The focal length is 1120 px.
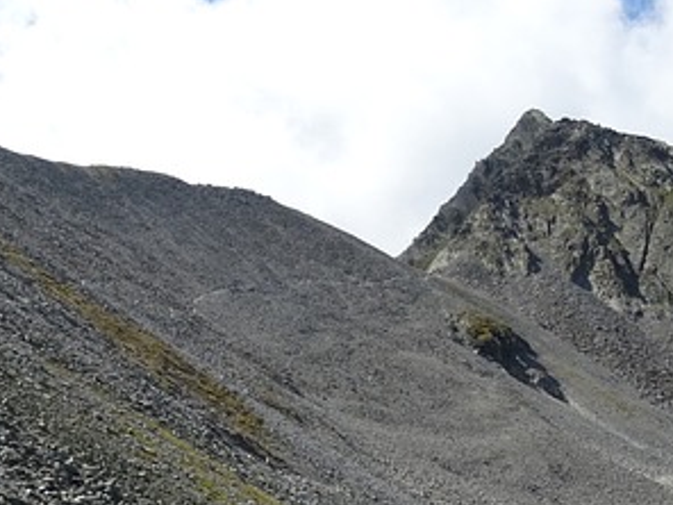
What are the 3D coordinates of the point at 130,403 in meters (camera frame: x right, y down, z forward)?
(-8.24, 6.05, 44.16)

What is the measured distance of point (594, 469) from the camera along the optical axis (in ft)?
257

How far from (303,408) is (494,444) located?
16707 millimetres

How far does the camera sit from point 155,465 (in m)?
35.2

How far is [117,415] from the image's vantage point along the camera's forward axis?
39399 millimetres

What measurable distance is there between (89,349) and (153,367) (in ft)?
20.9

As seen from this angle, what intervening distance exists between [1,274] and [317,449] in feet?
61.6

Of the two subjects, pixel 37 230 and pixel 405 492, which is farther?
pixel 37 230

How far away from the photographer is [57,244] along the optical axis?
251ft

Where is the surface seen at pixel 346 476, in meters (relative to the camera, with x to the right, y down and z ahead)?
(0.50, 10.96, 54.52)

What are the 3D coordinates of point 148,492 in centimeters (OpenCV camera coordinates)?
(-543, 696, 3183)

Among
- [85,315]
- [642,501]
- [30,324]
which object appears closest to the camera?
[30,324]

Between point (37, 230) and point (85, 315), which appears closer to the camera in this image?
point (85, 315)

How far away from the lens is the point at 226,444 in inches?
1856

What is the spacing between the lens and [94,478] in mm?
30325

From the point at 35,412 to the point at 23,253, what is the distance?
33921 millimetres

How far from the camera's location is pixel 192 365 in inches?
2505

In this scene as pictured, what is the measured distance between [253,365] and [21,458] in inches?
1914

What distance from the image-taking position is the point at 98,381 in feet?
146

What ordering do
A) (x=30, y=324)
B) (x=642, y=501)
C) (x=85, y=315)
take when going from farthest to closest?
(x=642, y=501) → (x=85, y=315) → (x=30, y=324)

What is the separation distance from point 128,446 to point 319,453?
76.5ft

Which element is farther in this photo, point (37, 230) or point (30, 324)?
point (37, 230)

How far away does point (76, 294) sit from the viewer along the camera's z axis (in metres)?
63.4
